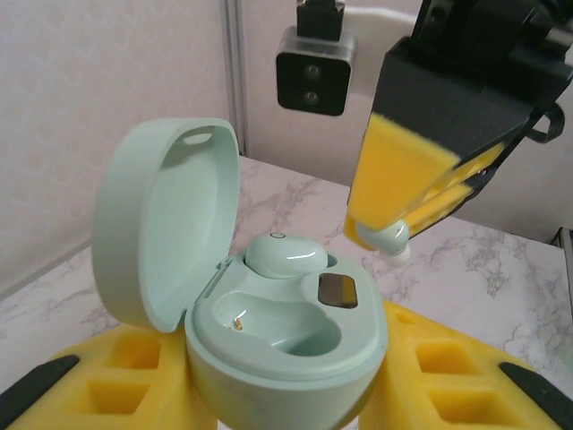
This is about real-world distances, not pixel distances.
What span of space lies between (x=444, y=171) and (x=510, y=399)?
7.9cm

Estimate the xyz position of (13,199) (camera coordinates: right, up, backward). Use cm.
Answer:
(-38.9, 2.2, -49.5)

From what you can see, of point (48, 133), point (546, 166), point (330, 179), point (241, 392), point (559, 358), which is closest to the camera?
point (241, 392)

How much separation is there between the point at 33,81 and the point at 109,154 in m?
0.163

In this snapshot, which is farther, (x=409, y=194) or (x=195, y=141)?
(x=409, y=194)

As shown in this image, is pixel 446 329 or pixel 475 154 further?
pixel 475 154

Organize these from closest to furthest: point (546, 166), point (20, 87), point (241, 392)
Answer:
1. point (241, 392)
2. point (20, 87)
3. point (546, 166)

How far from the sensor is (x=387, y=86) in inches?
5.24

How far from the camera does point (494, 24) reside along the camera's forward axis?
13.0 centimetres

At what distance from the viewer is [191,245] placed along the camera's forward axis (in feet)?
0.289

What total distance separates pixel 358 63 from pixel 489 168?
3.48 inches

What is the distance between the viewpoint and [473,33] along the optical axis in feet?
0.445

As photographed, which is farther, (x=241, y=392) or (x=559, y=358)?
(x=559, y=358)

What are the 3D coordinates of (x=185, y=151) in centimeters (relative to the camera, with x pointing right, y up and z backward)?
(-2.2, 1.4, -7.7)

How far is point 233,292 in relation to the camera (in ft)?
0.244

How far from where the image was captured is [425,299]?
0.501m

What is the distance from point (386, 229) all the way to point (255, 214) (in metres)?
0.543

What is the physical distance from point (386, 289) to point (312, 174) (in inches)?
16.67

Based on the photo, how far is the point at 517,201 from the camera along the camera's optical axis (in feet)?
2.174

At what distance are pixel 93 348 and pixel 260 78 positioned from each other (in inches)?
32.42

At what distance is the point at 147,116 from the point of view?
2.149ft

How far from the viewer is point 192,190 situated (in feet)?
0.277

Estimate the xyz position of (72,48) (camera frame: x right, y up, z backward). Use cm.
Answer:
(-30.7, 23.9, -50.0)
